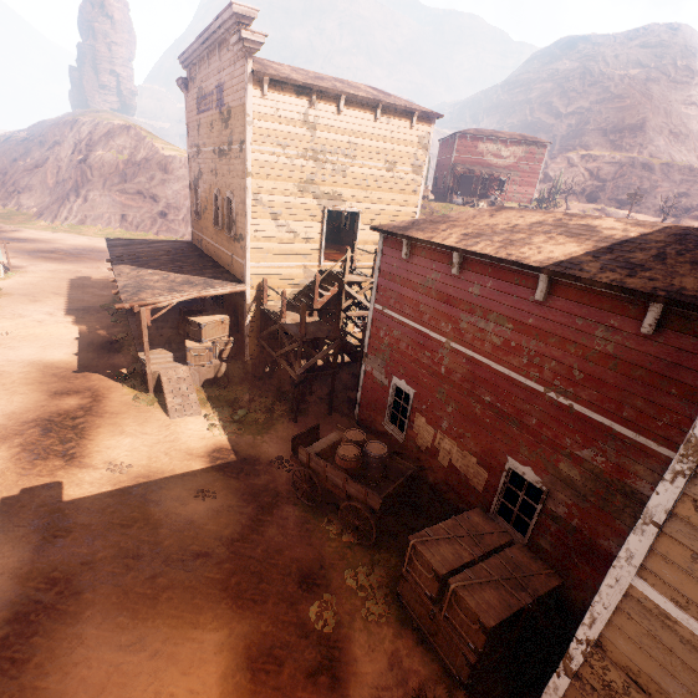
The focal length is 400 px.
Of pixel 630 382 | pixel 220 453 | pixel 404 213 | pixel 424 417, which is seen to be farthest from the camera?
pixel 404 213

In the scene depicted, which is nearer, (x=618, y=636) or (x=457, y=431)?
(x=618, y=636)

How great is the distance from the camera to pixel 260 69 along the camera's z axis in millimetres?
13364

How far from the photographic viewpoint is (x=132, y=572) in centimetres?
827

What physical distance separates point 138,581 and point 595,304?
10.3 meters

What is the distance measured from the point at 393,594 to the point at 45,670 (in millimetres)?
6635

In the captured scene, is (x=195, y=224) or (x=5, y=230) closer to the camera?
(x=195, y=224)

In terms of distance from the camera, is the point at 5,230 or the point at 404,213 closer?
the point at 404,213

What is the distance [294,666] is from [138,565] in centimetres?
409

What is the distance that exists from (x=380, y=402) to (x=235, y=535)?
543cm

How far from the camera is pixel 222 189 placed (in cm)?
1698

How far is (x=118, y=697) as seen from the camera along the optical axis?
6.22 m

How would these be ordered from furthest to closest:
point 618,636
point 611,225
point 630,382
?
point 611,225, point 630,382, point 618,636

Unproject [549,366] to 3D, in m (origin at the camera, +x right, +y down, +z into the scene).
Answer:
(3.63, 0.34, 7.40)

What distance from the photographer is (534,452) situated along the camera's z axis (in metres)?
7.82

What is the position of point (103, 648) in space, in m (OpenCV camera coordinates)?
(-4.50, 5.50, 6.85)

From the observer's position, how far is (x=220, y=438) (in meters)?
13.1

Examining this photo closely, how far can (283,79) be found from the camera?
1351 cm

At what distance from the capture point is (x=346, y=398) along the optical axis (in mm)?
16672

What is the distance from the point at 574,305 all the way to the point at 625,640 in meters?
4.85

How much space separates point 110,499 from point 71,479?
1.50 m

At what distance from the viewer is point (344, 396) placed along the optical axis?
1684 centimetres

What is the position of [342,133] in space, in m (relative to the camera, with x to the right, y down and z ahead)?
(-0.27, -8.08, 15.46)
